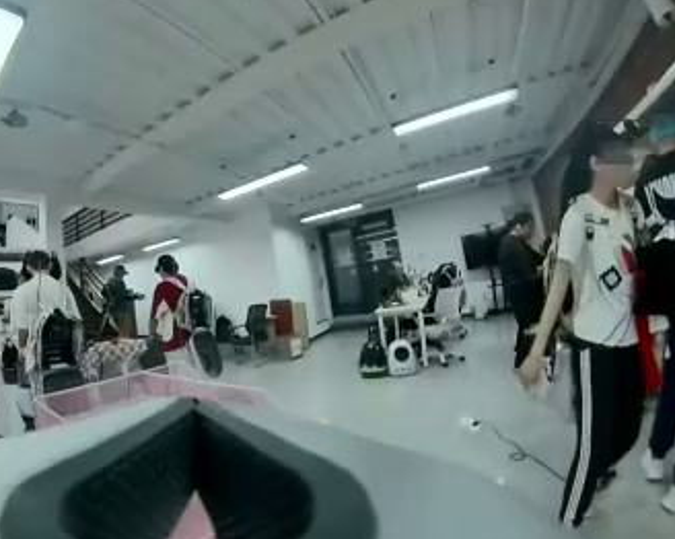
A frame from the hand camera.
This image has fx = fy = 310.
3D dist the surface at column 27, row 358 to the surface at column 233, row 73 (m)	2.71
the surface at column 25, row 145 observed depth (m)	1.84
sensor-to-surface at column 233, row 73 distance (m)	2.16
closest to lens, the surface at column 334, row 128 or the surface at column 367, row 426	surface at column 367, row 426
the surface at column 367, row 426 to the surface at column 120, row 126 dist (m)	3.58
